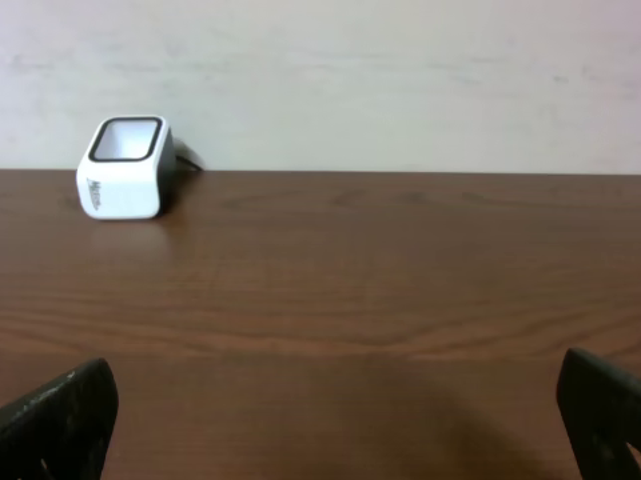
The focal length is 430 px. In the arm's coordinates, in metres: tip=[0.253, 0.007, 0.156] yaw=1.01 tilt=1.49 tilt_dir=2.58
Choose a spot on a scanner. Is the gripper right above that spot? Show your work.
Scanner: pixel (124, 168)
Spot straight below the gripper: below the image
Offset right in the image ≈ -0.219 m
Offset up in the image ≈ 0.369 m
Image right, in the arm's axes = (cos(yaw), sin(yaw)) = (cos(1.01), sin(1.01)) = (0.532, 0.847)
Image up, in the arm's axes = (-sin(yaw), cos(yaw)) = (-0.847, 0.532)
Move = offset right × image right + offset up × image up = -0.219 × (0.532, 0.847) + 0.369 × (-0.847, 0.532) = (-0.429, 0.011) m
Goal = tip + move = (0.253, 0.007) + (-0.429, 0.011) = (-0.176, 0.018) m
Distance to move = √((-0.429)² + 0.011²) = 0.429 m
Lined up (within 0.02 m)? 0.429 ≥ 0.02, so no
